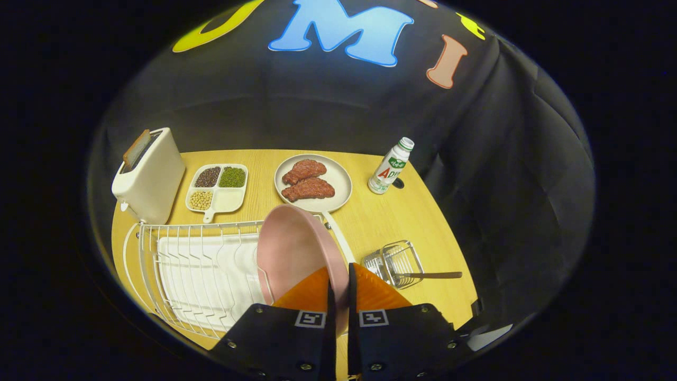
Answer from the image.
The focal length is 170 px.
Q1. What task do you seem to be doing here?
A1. I seem to be putting a pink dish into the dish rack or taking it out.

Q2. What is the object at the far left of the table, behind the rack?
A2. It is a white toaster with a slice of bread sticking out.

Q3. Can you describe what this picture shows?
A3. A gripper's jaws hold a pink bowl or plate by a white dish rack on a wooden table, with a toaster, a divided tray of beans, a pan with two pieces of meat, a spray can and a small wire basket around it.

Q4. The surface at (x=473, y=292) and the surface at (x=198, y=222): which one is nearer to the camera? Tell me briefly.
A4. The surface at (x=198, y=222) is closer to the camera.

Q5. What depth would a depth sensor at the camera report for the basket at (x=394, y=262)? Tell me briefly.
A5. Roughly 37.1 cm from the viewpoint.

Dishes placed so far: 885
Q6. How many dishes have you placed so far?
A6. 885 dishes

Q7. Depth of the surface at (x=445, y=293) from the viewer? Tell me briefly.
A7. Somewhere near 32.8 cm.

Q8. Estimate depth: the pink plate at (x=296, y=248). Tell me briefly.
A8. Close to 20.2 cm.

